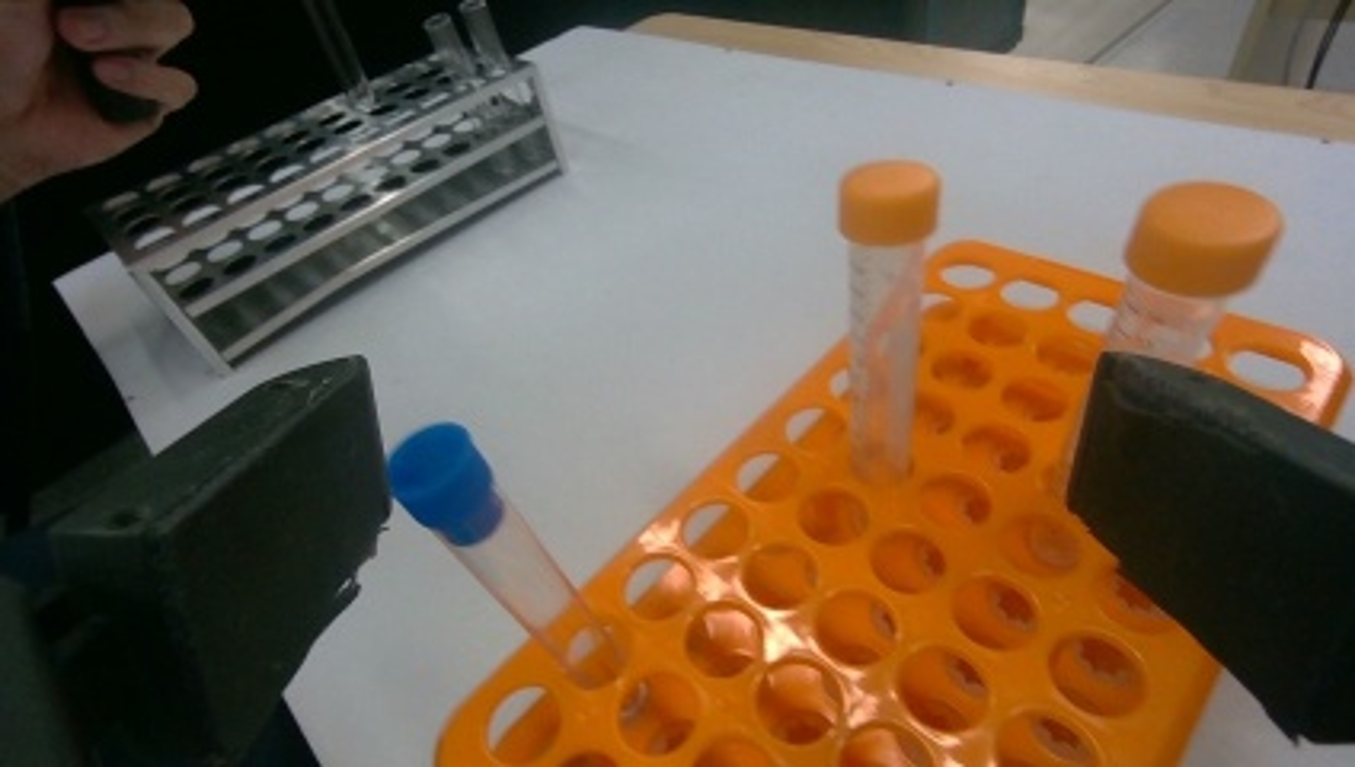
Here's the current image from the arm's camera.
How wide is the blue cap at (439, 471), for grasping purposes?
About 1.4 cm across.

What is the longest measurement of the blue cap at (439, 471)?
It comes to about 2.1 cm.

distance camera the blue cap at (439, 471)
Looks like 11.4 cm.

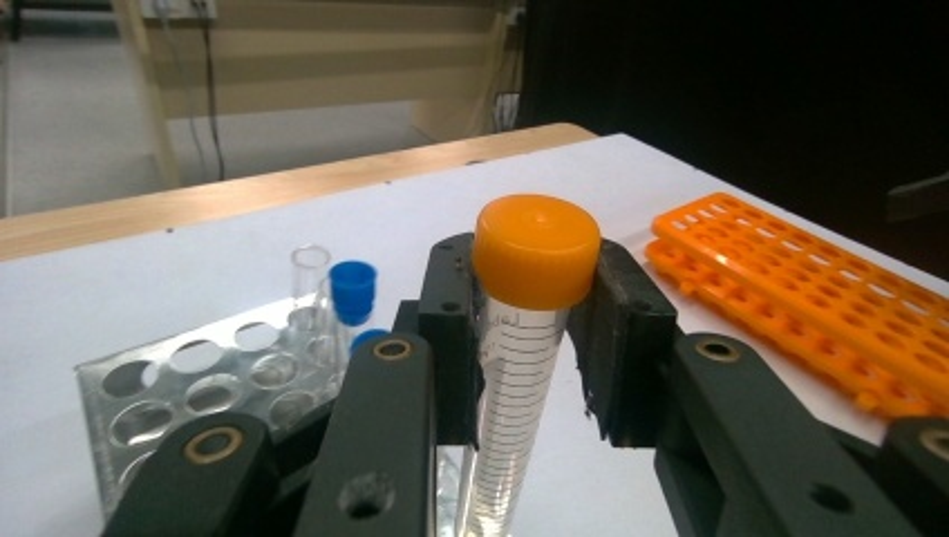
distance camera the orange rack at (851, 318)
Looks like 33.2 cm.

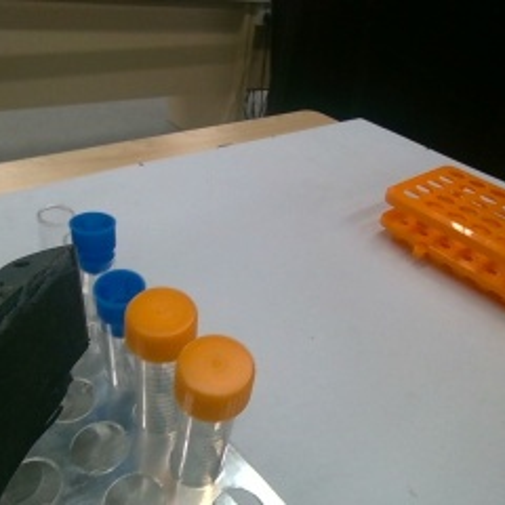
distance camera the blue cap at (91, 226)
Looks like 16.5 cm.

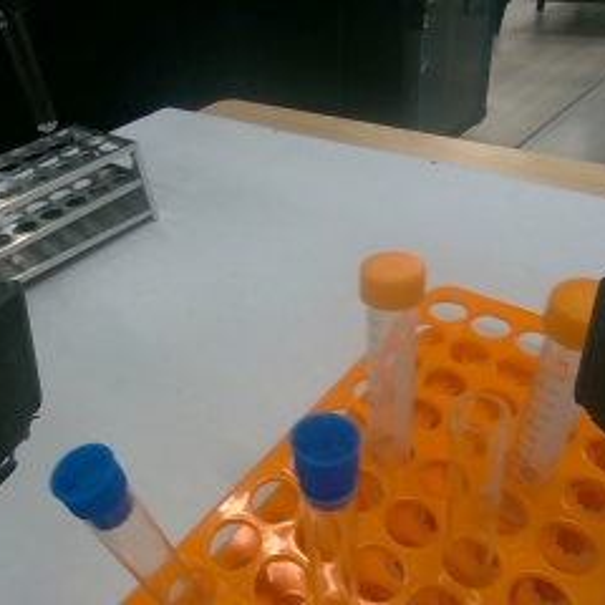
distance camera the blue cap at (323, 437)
Looks like 12.7 cm.

